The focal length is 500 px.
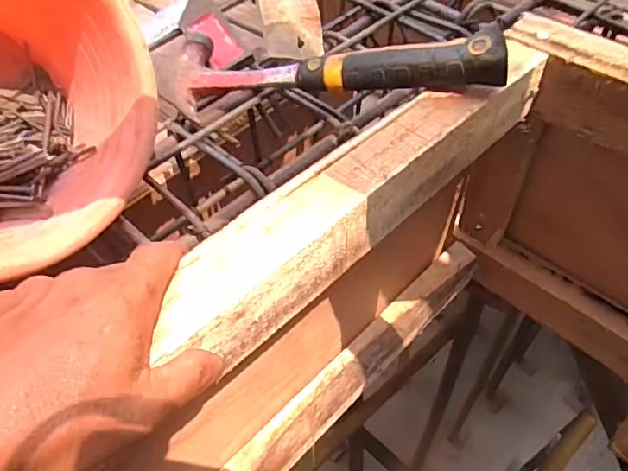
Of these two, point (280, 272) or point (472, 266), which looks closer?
point (280, 272)

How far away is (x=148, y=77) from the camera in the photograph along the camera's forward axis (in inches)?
13.76

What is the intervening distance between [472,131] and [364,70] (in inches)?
3.67

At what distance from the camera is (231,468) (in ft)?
1.495

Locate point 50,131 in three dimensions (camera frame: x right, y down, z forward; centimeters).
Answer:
(-21.3, -8.2, 42.3)

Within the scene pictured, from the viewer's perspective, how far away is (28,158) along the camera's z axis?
15.78 inches

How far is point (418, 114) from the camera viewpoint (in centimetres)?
35.9

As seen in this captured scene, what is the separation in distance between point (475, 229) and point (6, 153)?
0.479 metres

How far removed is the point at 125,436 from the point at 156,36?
0.433 metres

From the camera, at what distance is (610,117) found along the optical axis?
0.394 metres

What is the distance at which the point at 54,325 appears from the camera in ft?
0.680

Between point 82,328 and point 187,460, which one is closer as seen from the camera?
point 82,328

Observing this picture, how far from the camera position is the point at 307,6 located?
0.491 m

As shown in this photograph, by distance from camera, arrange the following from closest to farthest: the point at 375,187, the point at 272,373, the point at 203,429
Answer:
the point at 375,187 < the point at 203,429 < the point at 272,373

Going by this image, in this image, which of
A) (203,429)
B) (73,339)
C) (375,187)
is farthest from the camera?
(203,429)

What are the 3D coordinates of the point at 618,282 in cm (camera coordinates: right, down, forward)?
(34.3, 5.3, 53.9)

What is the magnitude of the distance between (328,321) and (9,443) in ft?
1.032

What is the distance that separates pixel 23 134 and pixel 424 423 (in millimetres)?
2710

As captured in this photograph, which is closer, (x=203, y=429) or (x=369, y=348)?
(x=203, y=429)

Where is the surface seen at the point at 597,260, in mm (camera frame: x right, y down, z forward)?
(323, 29, 550)

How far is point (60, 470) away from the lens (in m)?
0.194

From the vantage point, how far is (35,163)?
398mm

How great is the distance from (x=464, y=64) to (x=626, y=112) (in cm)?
14.1
